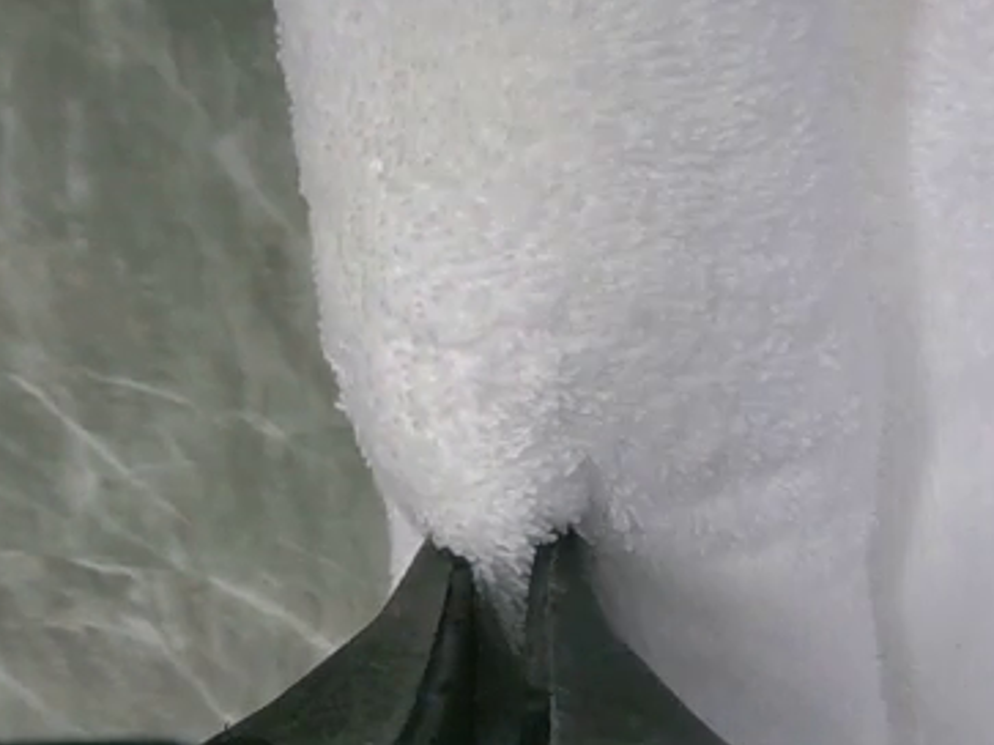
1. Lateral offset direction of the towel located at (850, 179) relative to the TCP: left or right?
right
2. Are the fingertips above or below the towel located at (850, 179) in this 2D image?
below
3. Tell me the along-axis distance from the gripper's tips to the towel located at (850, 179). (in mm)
37 millimetres
